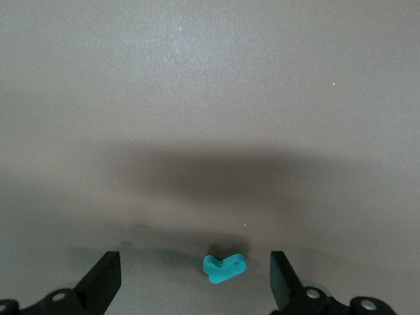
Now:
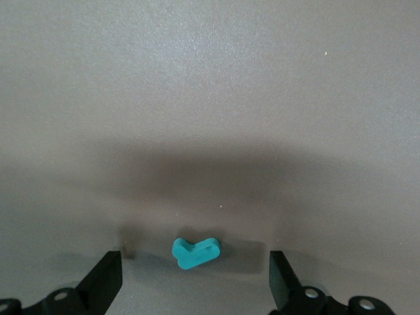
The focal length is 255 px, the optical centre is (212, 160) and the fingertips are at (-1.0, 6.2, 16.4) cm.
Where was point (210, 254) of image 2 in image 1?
[238, 268]
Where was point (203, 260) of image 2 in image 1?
[231, 274]
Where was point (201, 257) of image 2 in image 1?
[229, 272]
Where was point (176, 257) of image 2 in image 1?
[207, 273]
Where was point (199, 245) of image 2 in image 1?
[227, 261]
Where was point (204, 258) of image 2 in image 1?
[232, 273]
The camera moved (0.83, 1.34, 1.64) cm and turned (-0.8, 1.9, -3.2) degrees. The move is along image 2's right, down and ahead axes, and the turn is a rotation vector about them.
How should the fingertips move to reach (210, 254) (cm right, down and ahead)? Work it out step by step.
Same point in image 1: (238, 268)
Lens distortion: small
With the camera's turn undone = (238, 268) rotated by (0.8, -1.9, 3.2) degrees = (223, 265)
Shift in x = 223 - 210 = 13 px
Pixels from centre = 223 - 212 = 11 px
Depth = (focal length × move right - pixels from centre × move ahead) / shift = (255 × 0.83 - 11 × 1.64) / 13 = (211.65 - 18.04) / 13 = 193.61 / 13 = 14.9 cm
Right of the camera = (x - centre x) × depth / focal length = (210 - 212) × 14.9 / 255 = -0.1 cm
Down from the camera = (y - centre y) × depth / focal length = (254 - 160) × 14.9 / 255 = 5.5 cm
Offset = (right, down, depth) - fingertips = (-0.1, 5.5, 14.9) - (-1.0, 6.2, 16.4) = (0.9, -0.7, -1.5) cm
Between the fingers? yes
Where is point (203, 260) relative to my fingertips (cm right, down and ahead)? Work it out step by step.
Same point in image 1: (231, 274)
Lens distortion: small, but the parallax is too slight for a reliable depth
Estimated depth ≈ 14.5 cm
Right of the camera = (x - centre x) × depth / focal length = (203 - 212) × 14.5 / 255 = -0.5 cm
Down from the camera = (y - centre y) × depth / focal length = (260 - 160) × 14.5 / 255 = 5.7 cm
Offset = (right, down, depth) - fingertips = (-0.5, 5.7, 14.5) - (-1.0, 6.2, 16.4) = (0.5, -0.5, -1.9) cm
Between the fingers? yes
